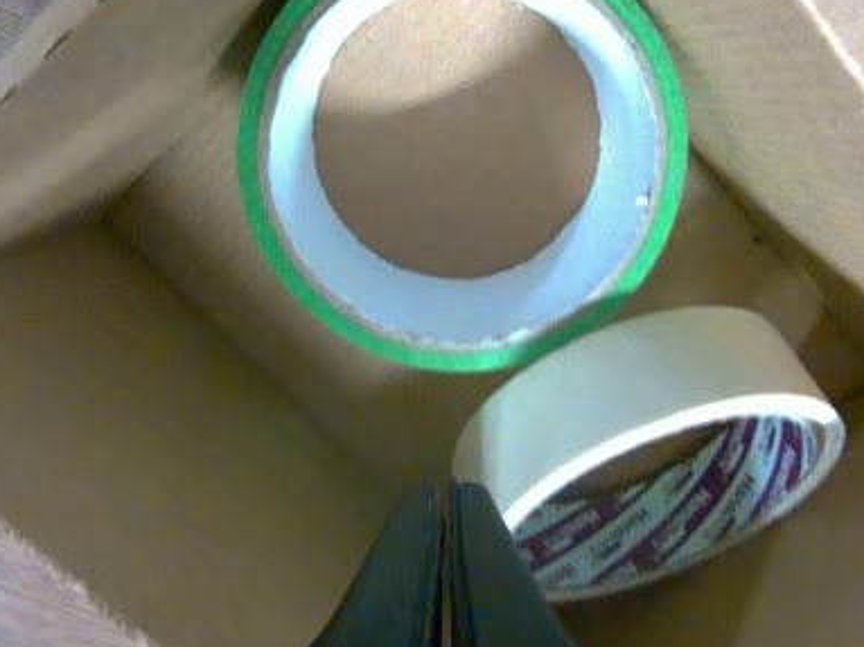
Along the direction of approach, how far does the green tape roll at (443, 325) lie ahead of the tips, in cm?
8.2 cm
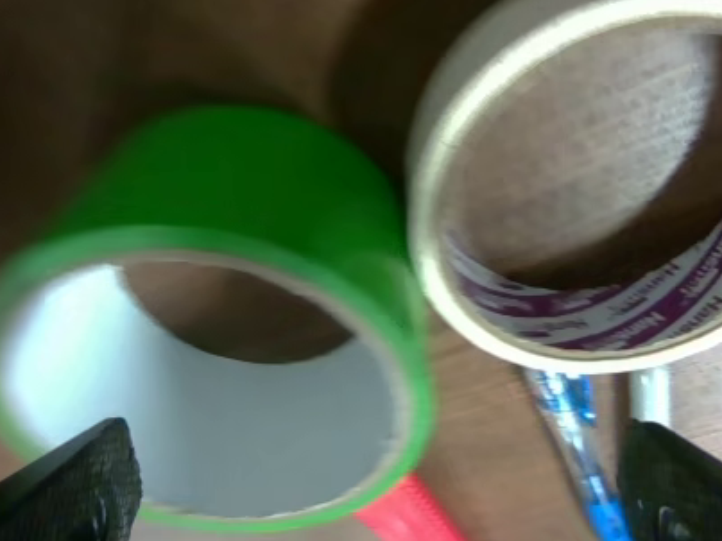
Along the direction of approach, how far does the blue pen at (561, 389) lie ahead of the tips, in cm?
6.6 cm
